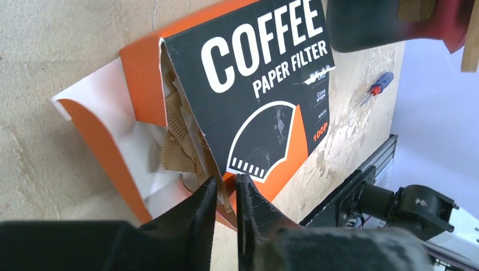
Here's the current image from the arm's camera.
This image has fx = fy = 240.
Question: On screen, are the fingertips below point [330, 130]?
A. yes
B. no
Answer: A

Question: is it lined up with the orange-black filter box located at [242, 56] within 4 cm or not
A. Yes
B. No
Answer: B

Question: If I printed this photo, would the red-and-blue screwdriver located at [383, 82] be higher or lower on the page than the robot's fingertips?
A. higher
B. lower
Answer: A

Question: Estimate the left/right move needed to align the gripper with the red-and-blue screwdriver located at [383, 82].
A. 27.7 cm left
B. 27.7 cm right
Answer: B

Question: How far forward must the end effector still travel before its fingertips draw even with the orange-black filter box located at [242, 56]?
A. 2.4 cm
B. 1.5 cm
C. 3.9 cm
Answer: C

